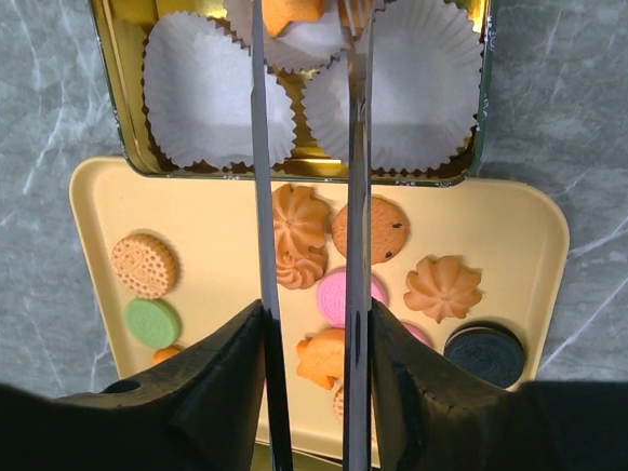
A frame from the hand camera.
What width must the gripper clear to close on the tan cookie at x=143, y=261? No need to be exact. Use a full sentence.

In reality, the tan cookie at x=143, y=261 is 5cm wide.

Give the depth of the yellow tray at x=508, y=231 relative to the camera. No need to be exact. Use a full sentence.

The distance from the camera to the yellow tray at x=508, y=231 is 23cm.

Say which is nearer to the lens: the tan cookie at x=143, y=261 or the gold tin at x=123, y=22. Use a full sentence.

For the tan cookie at x=143, y=261 versus the gold tin at x=123, y=22, closer to the camera is the gold tin.

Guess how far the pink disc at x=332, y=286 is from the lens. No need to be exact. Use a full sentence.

The pink disc at x=332, y=286 sits 27cm from the camera.

